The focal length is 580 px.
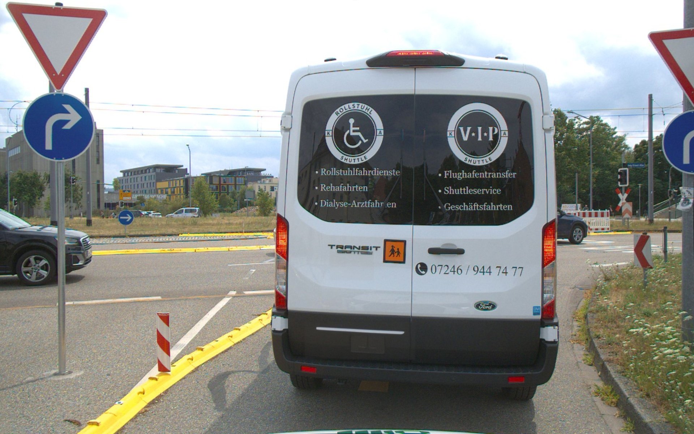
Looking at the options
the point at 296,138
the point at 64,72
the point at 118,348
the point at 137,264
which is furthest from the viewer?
the point at 137,264

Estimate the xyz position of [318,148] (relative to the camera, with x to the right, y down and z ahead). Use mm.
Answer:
(-230, -416, 3934)

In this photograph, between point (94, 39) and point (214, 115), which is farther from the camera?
point (214, 115)

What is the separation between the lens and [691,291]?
8.90 meters

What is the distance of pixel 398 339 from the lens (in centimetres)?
373

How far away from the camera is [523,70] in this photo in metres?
3.88

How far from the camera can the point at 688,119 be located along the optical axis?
223 inches

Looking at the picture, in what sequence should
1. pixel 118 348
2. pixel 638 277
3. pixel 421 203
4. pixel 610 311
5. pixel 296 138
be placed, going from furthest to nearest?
pixel 638 277, pixel 610 311, pixel 118 348, pixel 296 138, pixel 421 203

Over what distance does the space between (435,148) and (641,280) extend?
708 centimetres

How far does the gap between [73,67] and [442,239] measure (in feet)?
12.2

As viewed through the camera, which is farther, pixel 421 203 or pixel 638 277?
pixel 638 277

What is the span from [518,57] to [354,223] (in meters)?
1.52

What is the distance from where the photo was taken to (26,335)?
6912mm

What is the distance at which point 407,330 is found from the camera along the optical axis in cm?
381

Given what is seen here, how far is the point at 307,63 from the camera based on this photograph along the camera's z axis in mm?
3958

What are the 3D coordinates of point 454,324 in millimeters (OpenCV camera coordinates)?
(648, 678, 3726)

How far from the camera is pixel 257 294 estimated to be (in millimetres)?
10098

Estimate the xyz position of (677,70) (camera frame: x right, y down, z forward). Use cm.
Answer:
(317, -133, 569)

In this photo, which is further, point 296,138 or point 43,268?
point 43,268

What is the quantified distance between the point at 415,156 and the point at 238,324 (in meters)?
4.39

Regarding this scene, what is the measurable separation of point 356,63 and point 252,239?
64.0 feet

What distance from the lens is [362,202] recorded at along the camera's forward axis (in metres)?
3.82

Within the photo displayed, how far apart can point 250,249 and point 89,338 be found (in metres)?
11.6
